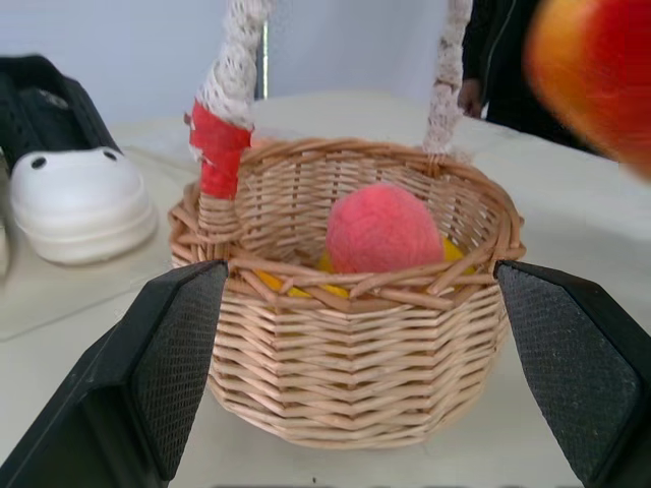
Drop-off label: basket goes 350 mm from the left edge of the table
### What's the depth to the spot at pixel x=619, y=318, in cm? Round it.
7cm or so.

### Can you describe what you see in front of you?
A woven wicker basket sits on a pale tabletop between my two dark gripper fingers, with a fuzzy pinkish-red ball and something yellow inside it. A blurry red and yellow object is close to the camera at the upper right. A white and black object is on the left, and part of a person in dark clothing is visible in the background.

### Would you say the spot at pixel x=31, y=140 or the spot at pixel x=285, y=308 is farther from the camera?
I'd go with the spot at pixel x=31, y=140.

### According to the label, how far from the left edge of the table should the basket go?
The label says the basket should go 350 mm from the left edge of the table.

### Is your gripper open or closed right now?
It is open.

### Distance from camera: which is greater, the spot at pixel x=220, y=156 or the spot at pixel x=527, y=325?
The spot at pixel x=220, y=156 is deeper.

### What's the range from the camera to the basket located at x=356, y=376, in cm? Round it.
It's about 17cm away.

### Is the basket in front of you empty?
No, there is a fuzzy pinkish-red ball and something yellow in it.

